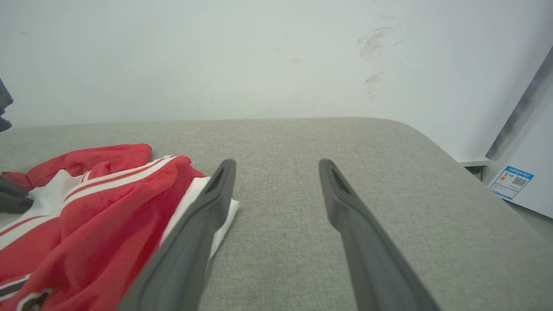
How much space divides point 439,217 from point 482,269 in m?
0.056

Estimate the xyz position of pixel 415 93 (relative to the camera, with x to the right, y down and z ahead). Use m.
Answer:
(0.401, -0.170, 0.595)

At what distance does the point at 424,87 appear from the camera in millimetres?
586

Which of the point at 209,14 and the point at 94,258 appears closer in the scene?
the point at 94,258

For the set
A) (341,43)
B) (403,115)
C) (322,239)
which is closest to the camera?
(322,239)

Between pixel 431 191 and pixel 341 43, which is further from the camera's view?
pixel 341 43

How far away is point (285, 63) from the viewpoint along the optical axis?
532mm

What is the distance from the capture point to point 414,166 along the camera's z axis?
0.931 ft

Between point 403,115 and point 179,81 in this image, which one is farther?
point 403,115

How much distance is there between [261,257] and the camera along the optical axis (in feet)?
0.574

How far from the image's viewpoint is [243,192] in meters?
0.231

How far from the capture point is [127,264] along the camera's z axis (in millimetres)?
133

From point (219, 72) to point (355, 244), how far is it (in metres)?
0.550

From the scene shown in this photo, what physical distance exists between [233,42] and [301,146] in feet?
1.128

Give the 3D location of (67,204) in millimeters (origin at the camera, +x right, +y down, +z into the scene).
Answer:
(-140, 35, 135)

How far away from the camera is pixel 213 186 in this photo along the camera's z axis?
92 mm

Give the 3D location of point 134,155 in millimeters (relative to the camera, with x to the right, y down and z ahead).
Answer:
(-174, 3, 256)

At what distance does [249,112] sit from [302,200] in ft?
1.386

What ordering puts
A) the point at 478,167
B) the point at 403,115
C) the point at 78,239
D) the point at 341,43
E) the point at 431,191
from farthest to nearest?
the point at 478,167 → the point at 403,115 → the point at 341,43 → the point at 431,191 → the point at 78,239

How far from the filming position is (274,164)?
0.900ft

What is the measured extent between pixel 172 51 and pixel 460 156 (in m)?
0.975

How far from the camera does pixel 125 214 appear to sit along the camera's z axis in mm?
140

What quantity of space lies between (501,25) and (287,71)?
0.563 metres
